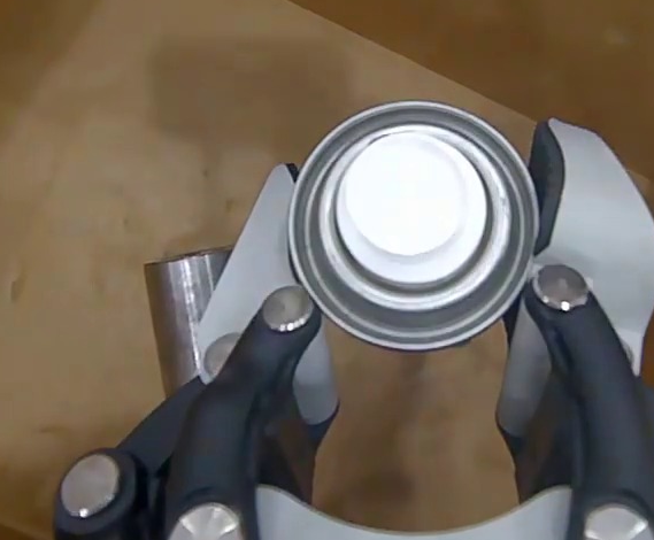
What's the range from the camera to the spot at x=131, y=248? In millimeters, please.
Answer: 226
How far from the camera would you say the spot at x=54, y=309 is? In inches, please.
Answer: 9.1
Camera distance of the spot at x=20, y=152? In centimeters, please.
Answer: 22.6
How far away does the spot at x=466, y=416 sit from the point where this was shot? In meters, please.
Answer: 0.225
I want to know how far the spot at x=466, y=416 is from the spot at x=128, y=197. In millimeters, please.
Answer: 152
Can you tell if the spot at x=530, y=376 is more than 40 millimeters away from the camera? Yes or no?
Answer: yes
